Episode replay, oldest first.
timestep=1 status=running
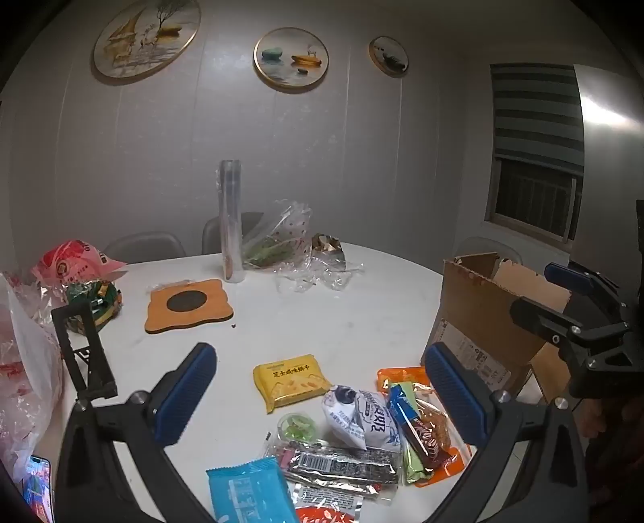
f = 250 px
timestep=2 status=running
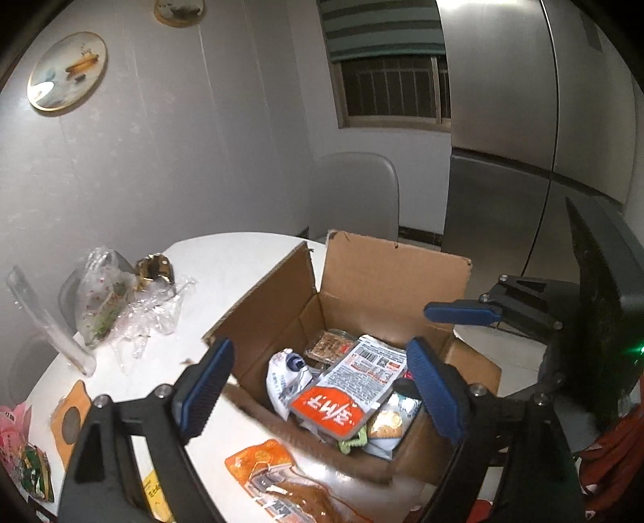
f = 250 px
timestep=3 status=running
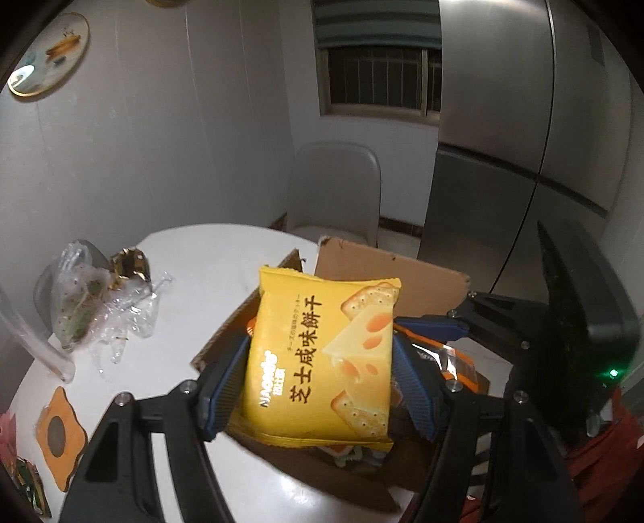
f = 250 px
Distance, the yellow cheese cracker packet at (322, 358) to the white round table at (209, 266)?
18.7 inches
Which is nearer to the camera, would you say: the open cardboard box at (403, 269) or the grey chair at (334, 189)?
the open cardboard box
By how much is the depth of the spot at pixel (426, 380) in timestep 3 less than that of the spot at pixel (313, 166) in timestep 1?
44.9 inches
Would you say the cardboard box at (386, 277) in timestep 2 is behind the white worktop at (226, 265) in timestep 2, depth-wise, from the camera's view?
no
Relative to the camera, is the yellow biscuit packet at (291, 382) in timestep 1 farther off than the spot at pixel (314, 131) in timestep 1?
no
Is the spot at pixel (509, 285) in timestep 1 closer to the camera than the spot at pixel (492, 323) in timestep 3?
no
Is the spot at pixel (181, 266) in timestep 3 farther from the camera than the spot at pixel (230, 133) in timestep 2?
no
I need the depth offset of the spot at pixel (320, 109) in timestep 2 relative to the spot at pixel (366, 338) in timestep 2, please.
50.7 inches
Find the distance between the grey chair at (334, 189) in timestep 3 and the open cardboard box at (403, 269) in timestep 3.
33.6 inches
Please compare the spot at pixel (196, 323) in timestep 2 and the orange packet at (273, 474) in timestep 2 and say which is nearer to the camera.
the orange packet at (273, 474) in timestep 2
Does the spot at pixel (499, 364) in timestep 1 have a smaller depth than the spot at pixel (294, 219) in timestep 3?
yes
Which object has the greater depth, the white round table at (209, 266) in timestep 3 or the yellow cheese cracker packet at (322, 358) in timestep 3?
the white round table
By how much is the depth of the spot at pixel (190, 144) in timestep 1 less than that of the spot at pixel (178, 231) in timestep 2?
7.3 inches
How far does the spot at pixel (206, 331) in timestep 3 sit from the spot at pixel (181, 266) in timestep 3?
8.7 inches
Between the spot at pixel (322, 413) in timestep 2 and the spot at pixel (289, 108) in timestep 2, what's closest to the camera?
the spot at pixel (322, 413) in timestep 2
